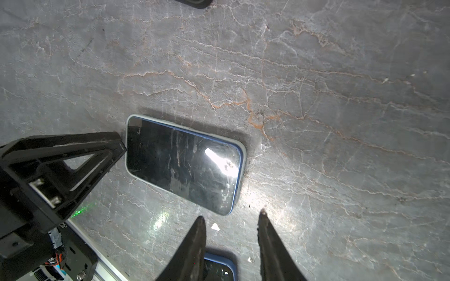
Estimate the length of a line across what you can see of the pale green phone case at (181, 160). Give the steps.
Physical size ≈ 7.6 cm
Edges: (173, 193), (191, 128)
Size in the image = √((191 - 173)² + (193 - 128)²) = 67 px
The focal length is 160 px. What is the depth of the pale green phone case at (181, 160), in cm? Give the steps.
Distance from the camera = focal length · physical size / size in the image = 160 · 7.6 / 67 = 18.1 cm
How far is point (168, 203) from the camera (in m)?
0.204
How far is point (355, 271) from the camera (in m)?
0.146
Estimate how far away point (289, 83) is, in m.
0.143
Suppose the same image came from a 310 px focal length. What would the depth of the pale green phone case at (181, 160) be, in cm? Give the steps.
Distance from the camera = focal length · physical size / size in the image = 310 · 7.6 / 67 = 35.2 cm
